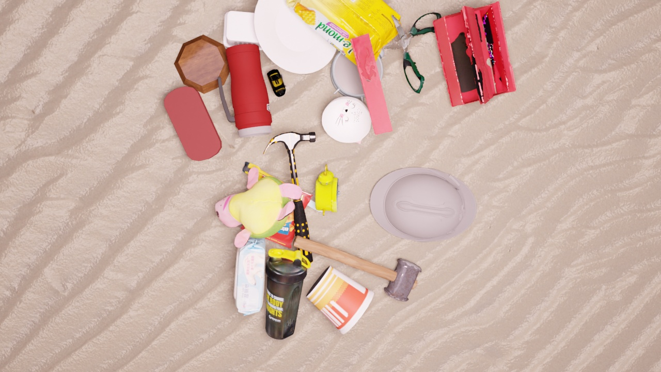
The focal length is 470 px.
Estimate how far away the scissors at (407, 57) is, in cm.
110.1
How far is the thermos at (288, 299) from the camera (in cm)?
111.1
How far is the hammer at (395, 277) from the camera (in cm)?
113.2
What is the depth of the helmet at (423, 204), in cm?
112.0
